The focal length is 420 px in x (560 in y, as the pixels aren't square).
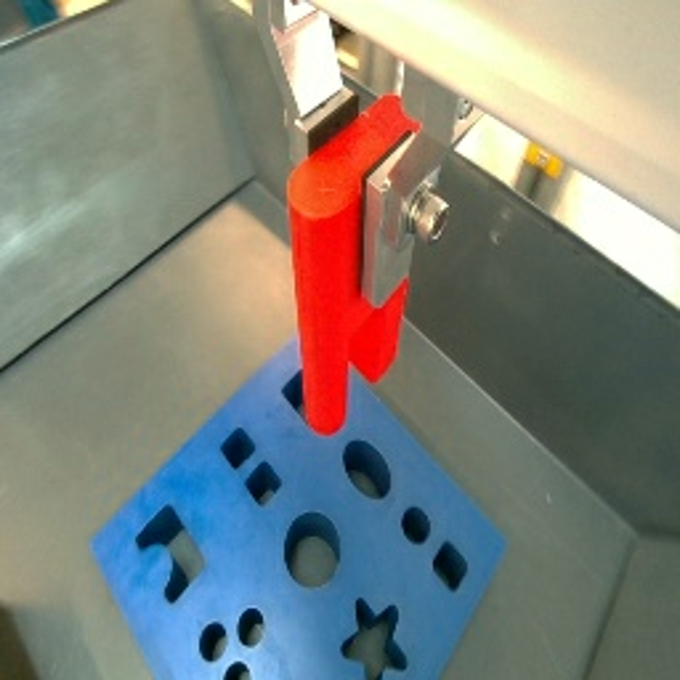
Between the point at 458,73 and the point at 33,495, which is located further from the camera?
the point at 33,495

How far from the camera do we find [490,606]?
0.35 metres

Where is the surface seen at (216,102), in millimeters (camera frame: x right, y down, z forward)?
(-144, -221, 511)

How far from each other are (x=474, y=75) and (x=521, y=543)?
0.38m

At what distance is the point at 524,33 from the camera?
0.209ft

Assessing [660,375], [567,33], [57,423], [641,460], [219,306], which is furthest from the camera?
[219,306]

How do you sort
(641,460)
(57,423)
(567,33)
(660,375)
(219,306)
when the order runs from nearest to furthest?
(567,33), (660,375), (641,460), (57,423), (219,306)

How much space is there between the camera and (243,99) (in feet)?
1.68

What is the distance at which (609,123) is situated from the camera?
0.197 feet

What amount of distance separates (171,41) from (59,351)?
0.28 m

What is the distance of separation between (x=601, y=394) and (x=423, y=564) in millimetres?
196

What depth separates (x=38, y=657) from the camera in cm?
31.8

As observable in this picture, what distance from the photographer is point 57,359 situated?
43.6 cm

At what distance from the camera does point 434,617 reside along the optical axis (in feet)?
0.98

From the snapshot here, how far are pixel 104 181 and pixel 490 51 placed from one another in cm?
47.3

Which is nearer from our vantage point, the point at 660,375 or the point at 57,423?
the point at 660,375

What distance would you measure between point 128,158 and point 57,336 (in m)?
0.17

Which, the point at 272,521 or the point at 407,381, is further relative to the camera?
the point at 407,381

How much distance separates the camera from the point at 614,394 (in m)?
0.35

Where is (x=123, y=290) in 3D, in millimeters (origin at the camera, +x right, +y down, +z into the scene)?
(-244, -43, 481)

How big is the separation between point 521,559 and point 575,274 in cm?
19.2

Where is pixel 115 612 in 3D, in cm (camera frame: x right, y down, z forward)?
(-17.6, 16.6, 33.4)

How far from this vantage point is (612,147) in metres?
0.06
